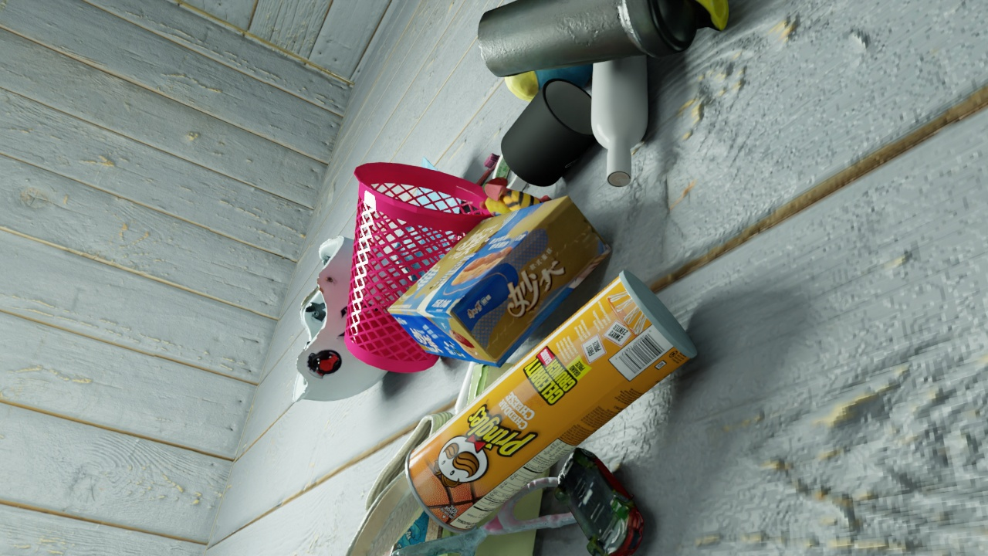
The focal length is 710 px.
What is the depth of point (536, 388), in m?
0.472
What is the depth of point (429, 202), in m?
1.047
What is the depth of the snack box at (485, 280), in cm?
69.8
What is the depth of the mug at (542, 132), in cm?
77.2
